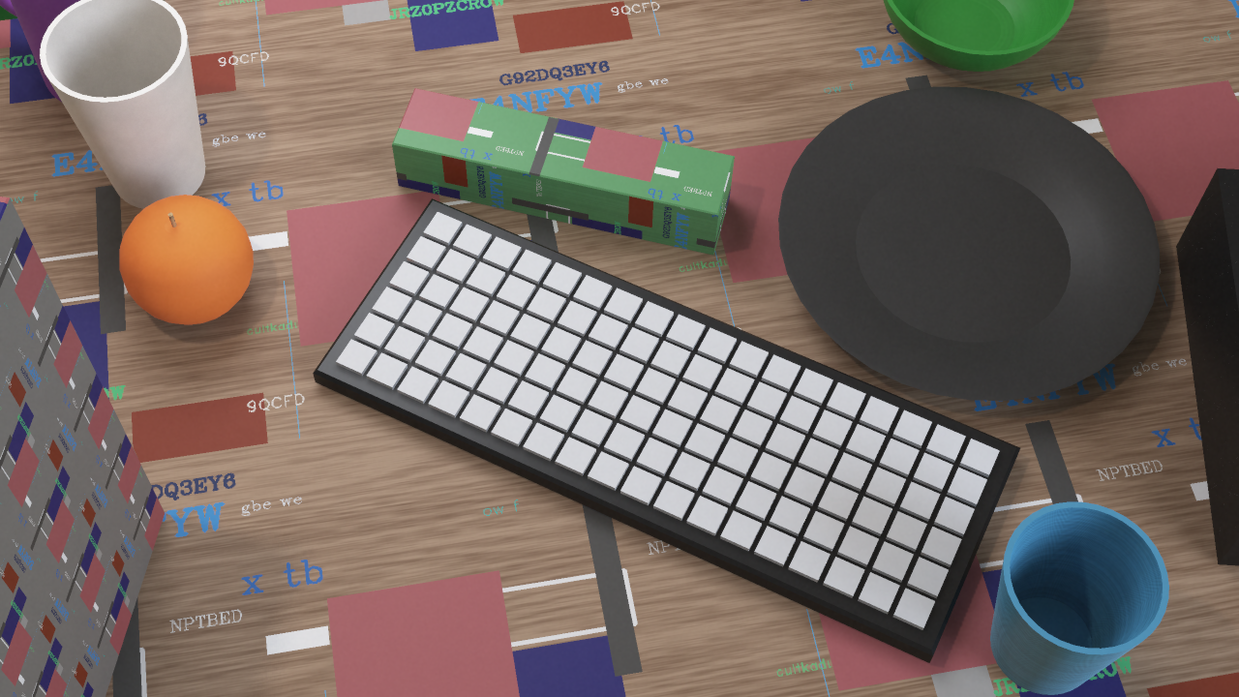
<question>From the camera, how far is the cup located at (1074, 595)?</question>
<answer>33.9 in</answer>
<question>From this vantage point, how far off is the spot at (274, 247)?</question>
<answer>38.5 in</answer>
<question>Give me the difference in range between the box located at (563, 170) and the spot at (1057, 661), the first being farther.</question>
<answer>6.6 in</answer>
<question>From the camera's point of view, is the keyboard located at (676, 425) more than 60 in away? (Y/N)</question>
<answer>N</answer>
